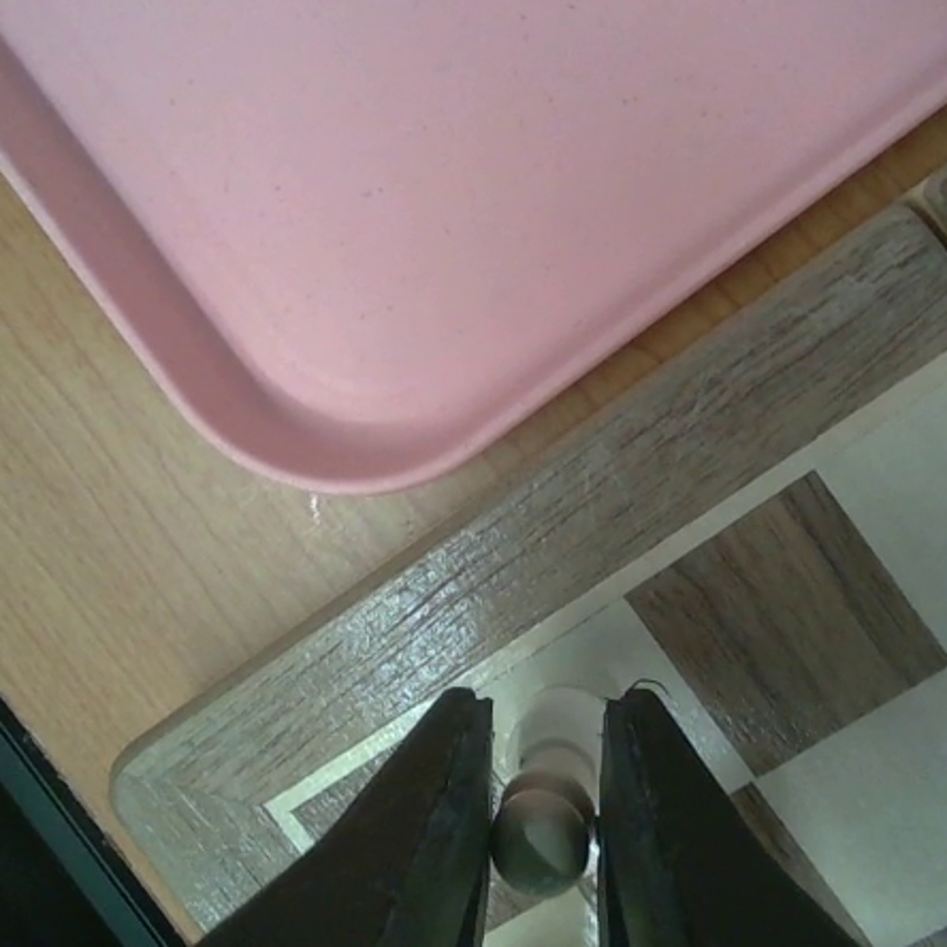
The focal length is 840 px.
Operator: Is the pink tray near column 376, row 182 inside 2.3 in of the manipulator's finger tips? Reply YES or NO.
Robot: NO
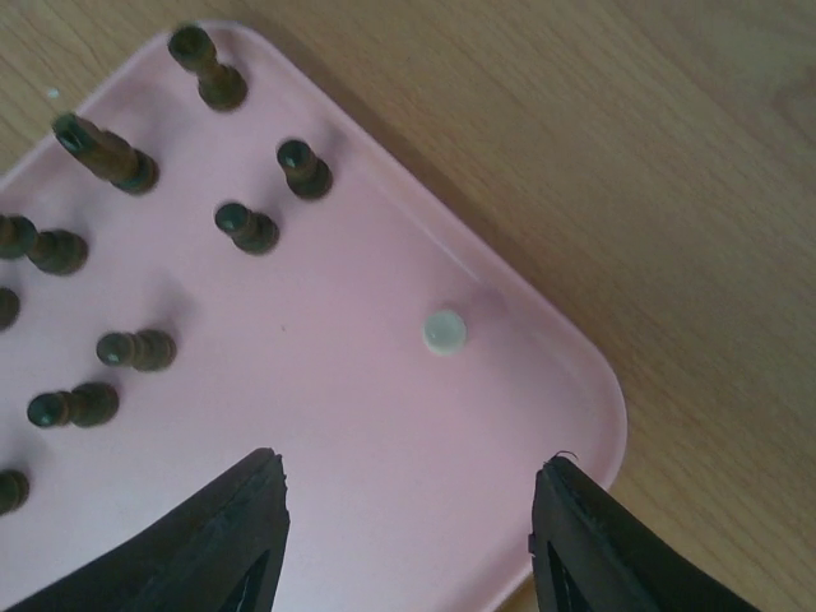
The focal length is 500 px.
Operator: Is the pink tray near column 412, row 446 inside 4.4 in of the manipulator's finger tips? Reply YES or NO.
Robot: YES
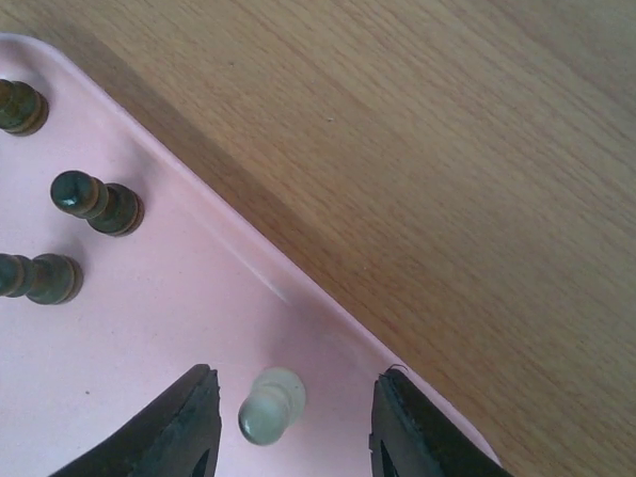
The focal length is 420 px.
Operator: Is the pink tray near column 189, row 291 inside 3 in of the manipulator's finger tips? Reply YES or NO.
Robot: YES
